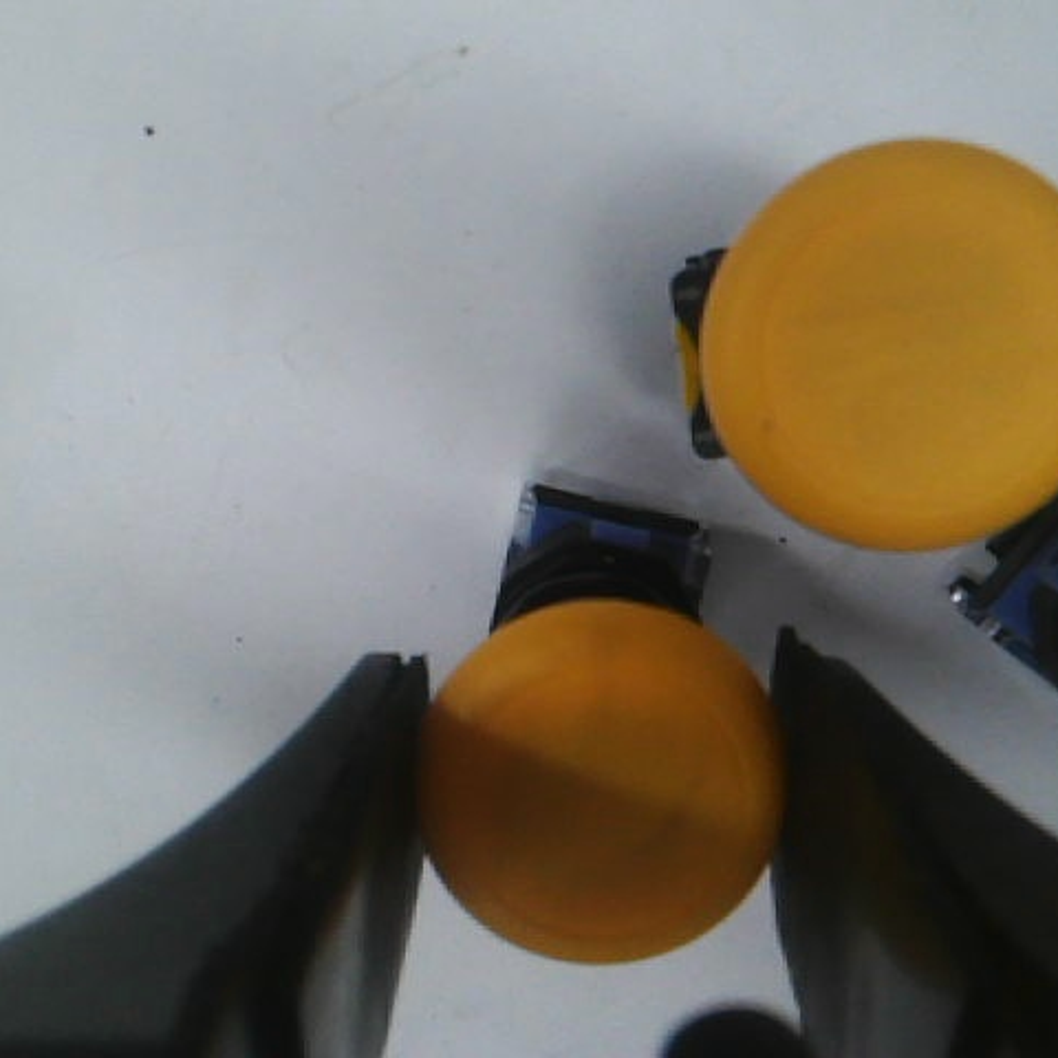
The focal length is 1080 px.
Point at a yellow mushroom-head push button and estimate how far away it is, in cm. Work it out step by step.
Location: (913, 331)
Endpoints: (770, 201), (1057, 487)
Size in pixels = sqrt((1057 - 770)^2 + (487 - 201)^2) = 405 px
Real size: about 3.8 cm
Distance from the camera = focal length * real size / size in pixels = 1080 * 3.8 / 405 = 10.1 cm
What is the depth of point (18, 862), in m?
0.196
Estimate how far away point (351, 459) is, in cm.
18.2
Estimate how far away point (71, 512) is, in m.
0.186
